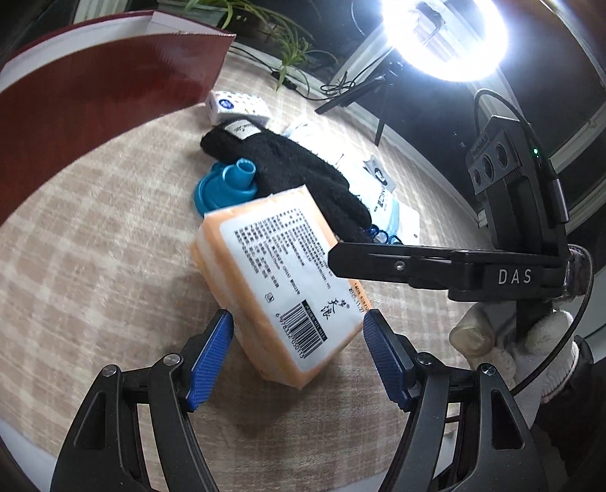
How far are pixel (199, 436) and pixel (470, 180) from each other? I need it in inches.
40.7 inches
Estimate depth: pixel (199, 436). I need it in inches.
3.9 inches
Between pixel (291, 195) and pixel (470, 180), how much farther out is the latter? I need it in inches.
21.9 inches
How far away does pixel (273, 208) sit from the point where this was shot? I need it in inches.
5.4 inches
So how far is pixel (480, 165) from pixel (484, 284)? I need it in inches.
4.6 inches
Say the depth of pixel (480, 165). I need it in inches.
5.0 inches
